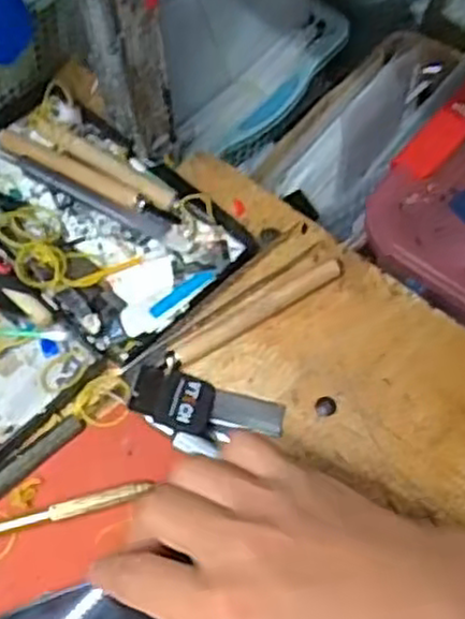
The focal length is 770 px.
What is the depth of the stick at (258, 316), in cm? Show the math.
Opposite edges: (175, 359), (341, 263)
Physical size ≈ 10.4 cm
Size in pixels = √((341 − 175)² + (359 − 263)²) = 192 px
Depth = focal length × physical size ÷ size in pixels = 770 × 10.4 ÷ 192 = 41.7 cm
